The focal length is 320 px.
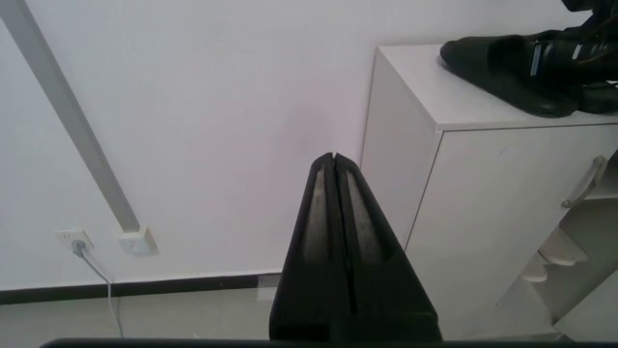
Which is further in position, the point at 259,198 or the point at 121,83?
the point at 259,198

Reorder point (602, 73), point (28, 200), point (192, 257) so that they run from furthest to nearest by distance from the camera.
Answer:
1. point (192, 257)
2. point (28, 200)
3. point (602, 73)

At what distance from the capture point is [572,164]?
0.41 metres

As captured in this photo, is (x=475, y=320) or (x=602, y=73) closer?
(x=602, y=73)

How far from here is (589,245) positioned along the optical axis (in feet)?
2.35

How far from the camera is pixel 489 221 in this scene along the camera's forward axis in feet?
1.53

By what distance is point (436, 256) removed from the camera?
0.51 meters

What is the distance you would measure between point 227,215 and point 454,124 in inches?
23.80

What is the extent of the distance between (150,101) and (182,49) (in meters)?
0.12

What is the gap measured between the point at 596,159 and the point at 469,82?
18.5cm

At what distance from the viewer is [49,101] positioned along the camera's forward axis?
556 millimetres

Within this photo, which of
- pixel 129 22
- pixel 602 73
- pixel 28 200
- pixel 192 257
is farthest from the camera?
pixel 192 257

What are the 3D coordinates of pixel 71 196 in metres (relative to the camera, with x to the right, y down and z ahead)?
(-0.542, 0.044, 0.725)

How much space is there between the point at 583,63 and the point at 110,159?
79.4 cm

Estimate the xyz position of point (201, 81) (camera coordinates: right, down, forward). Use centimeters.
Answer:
(-19.4, -17.5, 57.7)

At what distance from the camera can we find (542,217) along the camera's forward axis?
482mm

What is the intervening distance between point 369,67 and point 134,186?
57.0 centimetres

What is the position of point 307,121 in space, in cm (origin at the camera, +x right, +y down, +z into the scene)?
(0.0, -11.5, 64.9)

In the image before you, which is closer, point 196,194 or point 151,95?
point 151,95

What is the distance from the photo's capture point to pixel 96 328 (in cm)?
92.9

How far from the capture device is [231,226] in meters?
0.83

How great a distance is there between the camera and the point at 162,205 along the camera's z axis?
2.502ft

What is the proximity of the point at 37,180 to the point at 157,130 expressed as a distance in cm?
31.1
